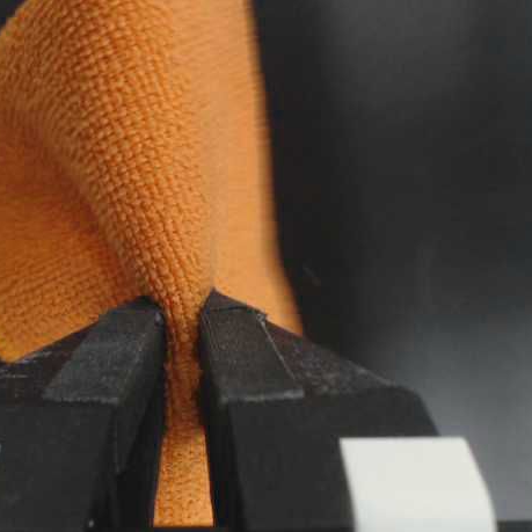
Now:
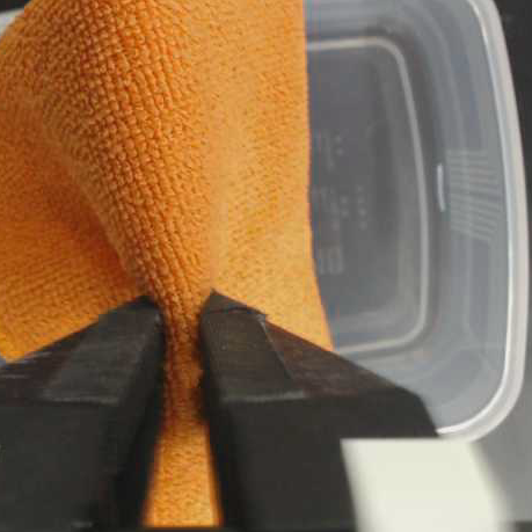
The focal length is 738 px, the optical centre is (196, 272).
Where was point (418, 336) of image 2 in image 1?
out of view
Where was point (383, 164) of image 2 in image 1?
out of view
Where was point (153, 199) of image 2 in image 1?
moved
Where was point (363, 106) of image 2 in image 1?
out of view
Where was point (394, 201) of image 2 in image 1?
out of view
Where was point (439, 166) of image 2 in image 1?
out of view
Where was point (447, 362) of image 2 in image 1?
out of view
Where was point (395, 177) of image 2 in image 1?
out of view
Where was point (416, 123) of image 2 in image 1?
out of view
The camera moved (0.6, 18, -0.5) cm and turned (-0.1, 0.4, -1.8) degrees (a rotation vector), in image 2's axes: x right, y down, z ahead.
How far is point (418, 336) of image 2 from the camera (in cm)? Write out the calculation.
Match in image 1: out of view, so can't triangulate
Depth ≈ 28.1 cm
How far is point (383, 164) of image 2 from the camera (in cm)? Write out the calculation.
Match in image 1: out of view, so can't triangulate
Depth ≈ 27.1 cm
